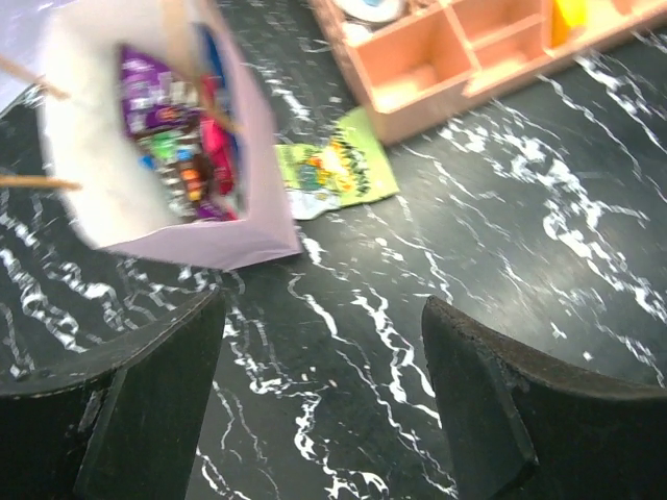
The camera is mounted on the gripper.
> How far do I shift left or right to line up with the paper bag at pixel [121, 214]?
A: left: 131 millimeters
B: right: 131 millimeters
A: left: 131 millimeters
> Lateral offset, tool tip to the purple packet at pixel [158, 101]?
A: left: 119 millimeters
B: right: 119 millimeters
A: left: 119 millimeters
> If the hand keeps moving straight where it points, how far until the fingertips are level with the purple packet at pixel [158, 101]?
A: 30 millimeters
B: 55 millimeters
C: 188 millimeters
D: 102 millimeters
C: 188 millimeters
> Report the distance the paper bag at pixel [121, 214] lies ahead of the fingertips along the gripper's heading.
A: 105 millimeters
B: 61 millimeters
A: 105 millimeters
